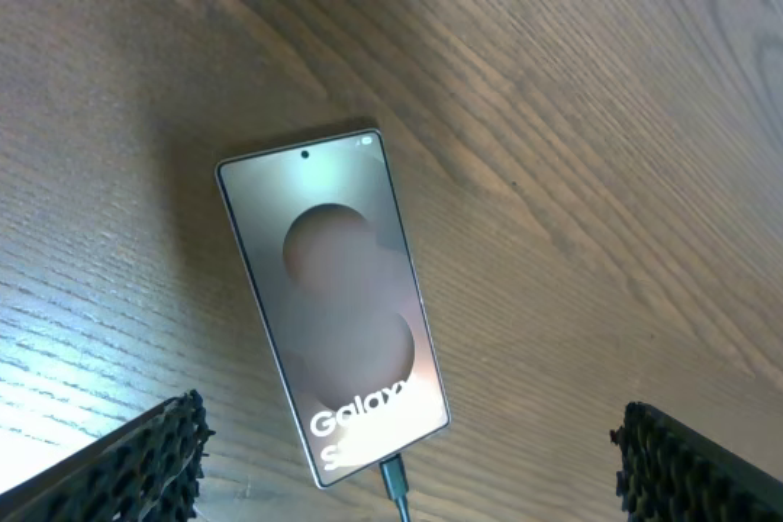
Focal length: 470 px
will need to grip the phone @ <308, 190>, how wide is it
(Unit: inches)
3.0
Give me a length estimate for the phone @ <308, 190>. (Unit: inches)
6.3
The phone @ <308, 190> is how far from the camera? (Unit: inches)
8.3
